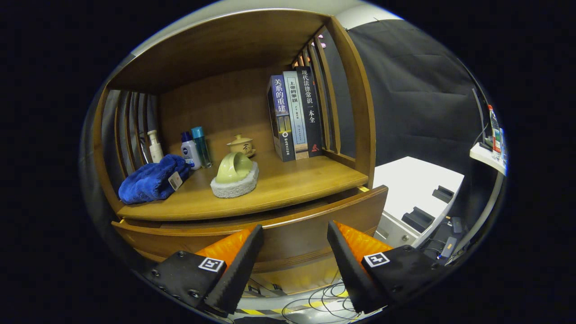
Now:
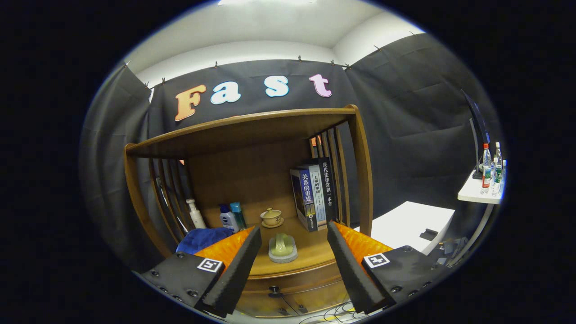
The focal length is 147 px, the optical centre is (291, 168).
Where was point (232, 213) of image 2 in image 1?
[193, 141]
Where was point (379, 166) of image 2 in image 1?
[376, 119]
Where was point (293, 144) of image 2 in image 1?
[273, 69]
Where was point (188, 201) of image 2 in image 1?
[149, 132]
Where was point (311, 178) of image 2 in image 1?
[286, 84]
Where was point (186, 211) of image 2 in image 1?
[146, 145]
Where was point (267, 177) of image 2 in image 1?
[240, 102]
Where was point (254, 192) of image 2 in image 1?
[224, 120]
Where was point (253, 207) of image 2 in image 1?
[221, 136]
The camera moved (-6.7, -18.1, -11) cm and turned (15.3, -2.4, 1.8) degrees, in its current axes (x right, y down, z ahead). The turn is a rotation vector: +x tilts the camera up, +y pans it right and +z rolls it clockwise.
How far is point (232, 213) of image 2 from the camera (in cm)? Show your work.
In image 1: (193, 141)
Lens distortion: too large to triangulate
Depth ≈ 52.5 cm
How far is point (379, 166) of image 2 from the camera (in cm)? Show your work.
In image 1: (376, 119)
Lens distortion: too large to triangulate
Depth ≈ 113.1 cm
